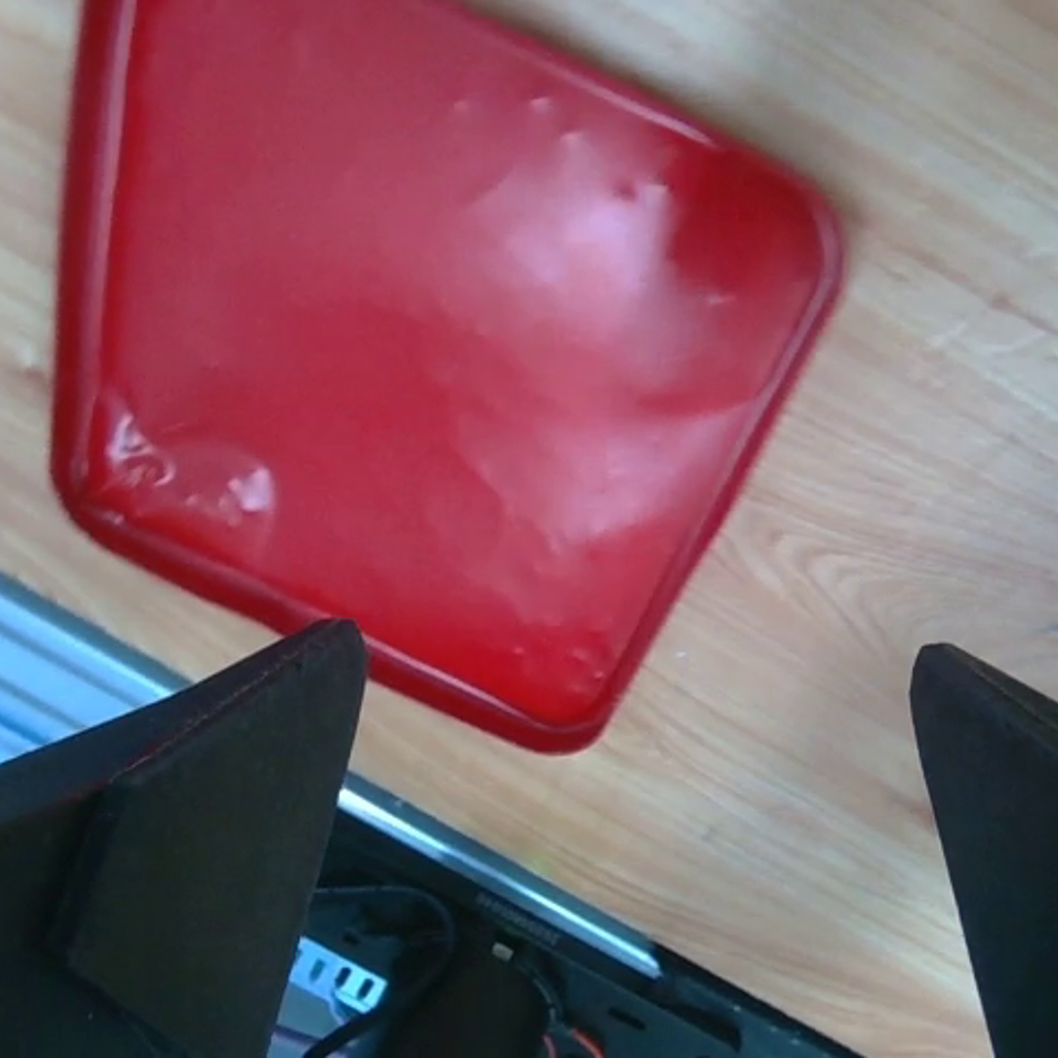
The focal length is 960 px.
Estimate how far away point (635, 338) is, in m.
0.237
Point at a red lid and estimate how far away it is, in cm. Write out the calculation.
Location: (444, 298)
Edges: (69, 174), (730, 492)
Apparent size = sqrt((730 - 69)^2 + (492 - 174)^2) = 734 px
Actual size: about 19.3 cm
Depth = focal length * actual size / apparent size = 960 * 19.3 / 734 = 25.2 cm
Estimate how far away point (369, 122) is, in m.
0.227
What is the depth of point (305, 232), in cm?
24.5
